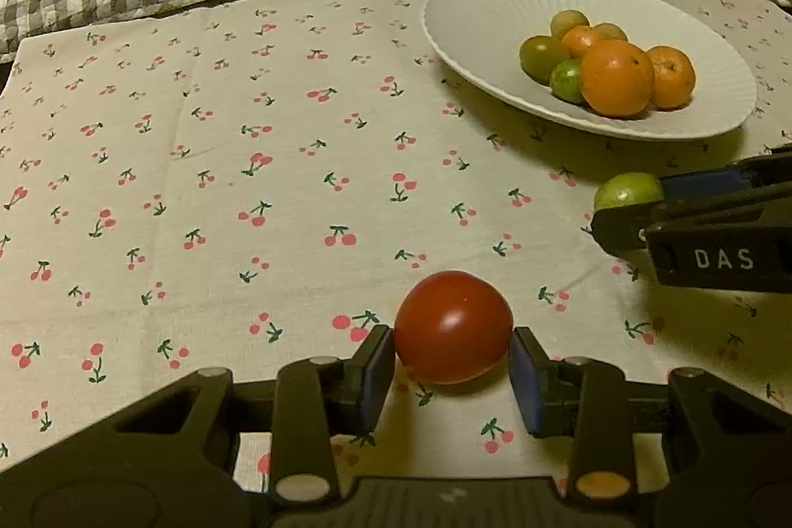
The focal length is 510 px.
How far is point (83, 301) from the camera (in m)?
0.179
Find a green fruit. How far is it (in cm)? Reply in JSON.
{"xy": [540, 53], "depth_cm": 29.3}
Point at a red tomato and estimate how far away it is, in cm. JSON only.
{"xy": [453, 324], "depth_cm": 14.4}
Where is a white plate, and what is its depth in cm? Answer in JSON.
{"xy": [479, 18], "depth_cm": 32.1}
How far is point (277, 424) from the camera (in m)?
0.077
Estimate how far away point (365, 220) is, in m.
0.226
